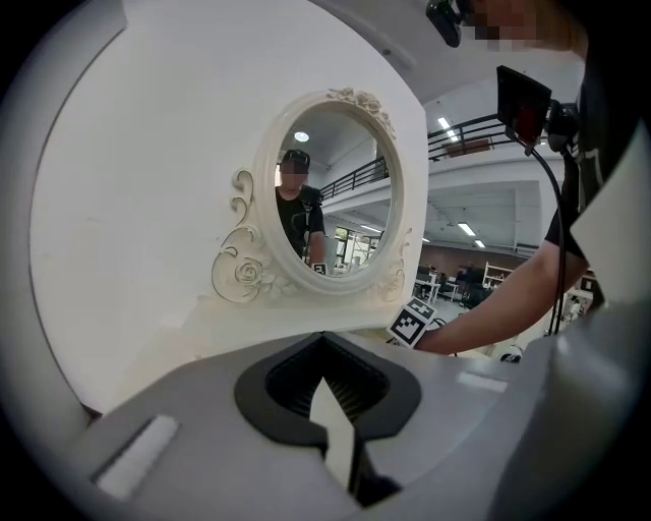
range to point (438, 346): 23 centimeters
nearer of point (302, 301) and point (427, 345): Point (427, 345)
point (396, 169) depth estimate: 52 centimeters
